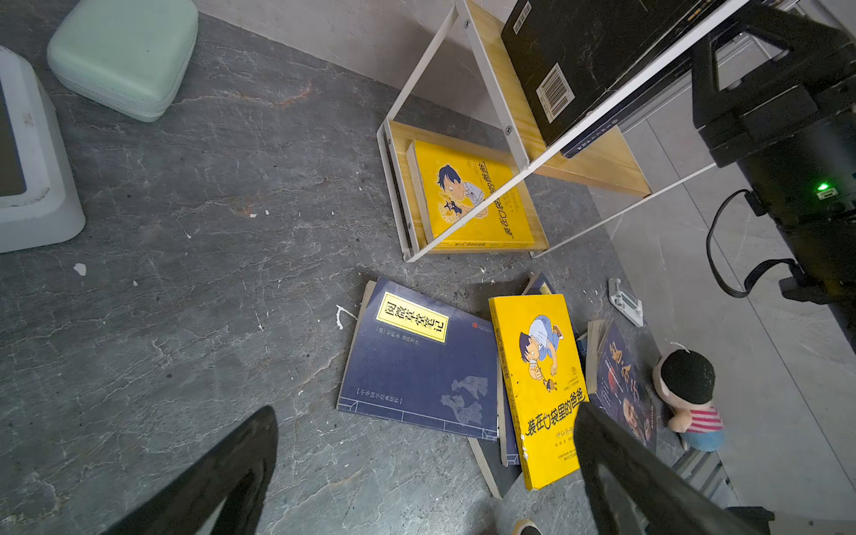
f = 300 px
How should the TCP move, along its own three axes, to reach the mint green case located at x=120, y=47? Measure in mm. Positive means right and down and forward.
(-271, -122, 258)

Which do the jaws come closer to, the navy book located at x=423, y=361 or the yellow book located at x=539, y=357?
navy book

